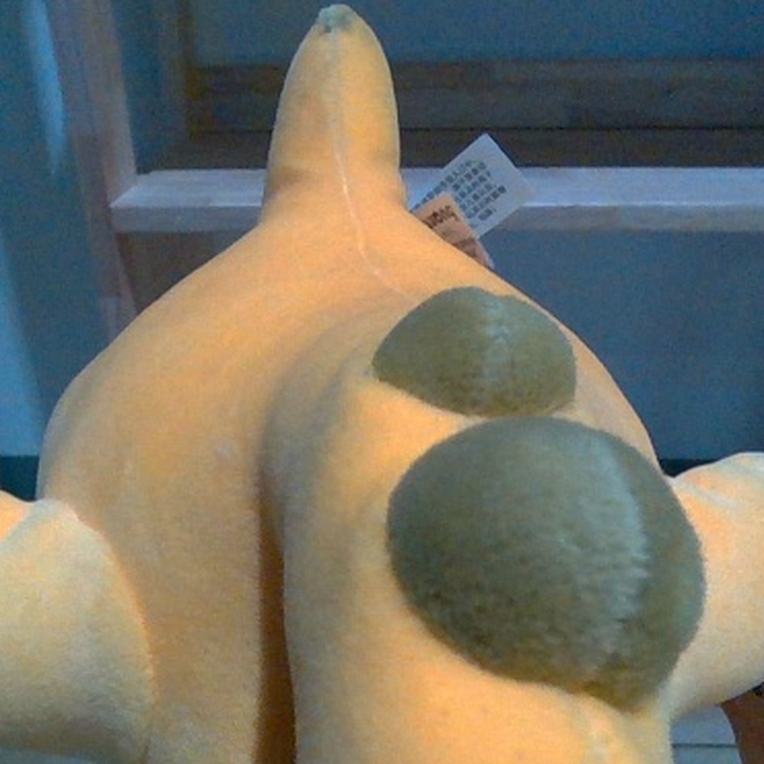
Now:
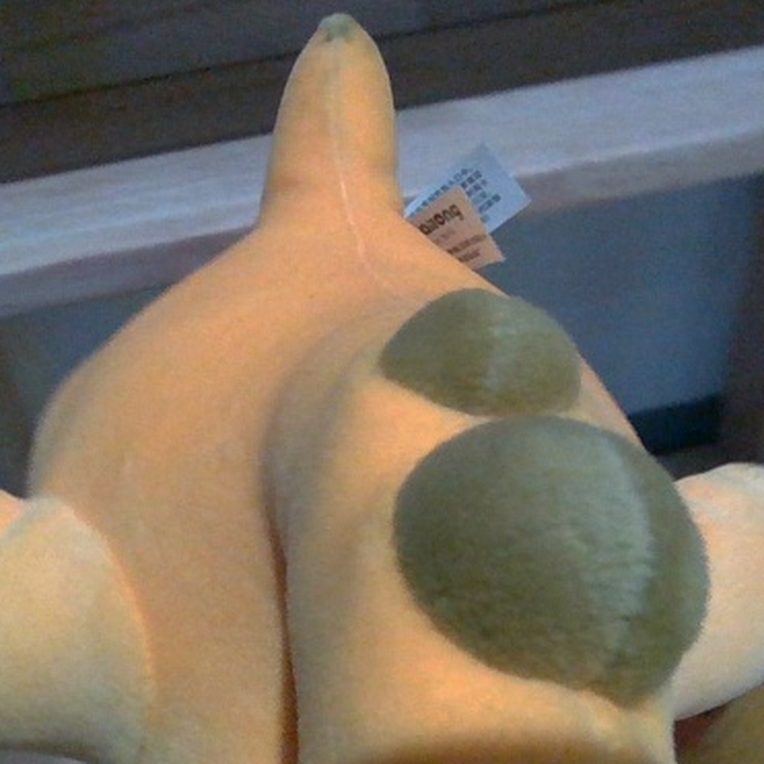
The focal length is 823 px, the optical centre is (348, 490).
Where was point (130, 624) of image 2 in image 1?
moved
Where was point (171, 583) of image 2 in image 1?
moved
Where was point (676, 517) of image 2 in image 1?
on the gripper
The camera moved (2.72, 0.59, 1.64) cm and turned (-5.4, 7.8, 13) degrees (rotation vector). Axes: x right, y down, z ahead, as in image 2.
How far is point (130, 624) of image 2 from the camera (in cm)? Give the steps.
In image 1: it moved, so can't triangulate
Depth ≈ 12.0 cm
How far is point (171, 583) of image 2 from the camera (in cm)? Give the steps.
In image 1: it moved, so can't triangulate
Depth ≈ 11.8 cm
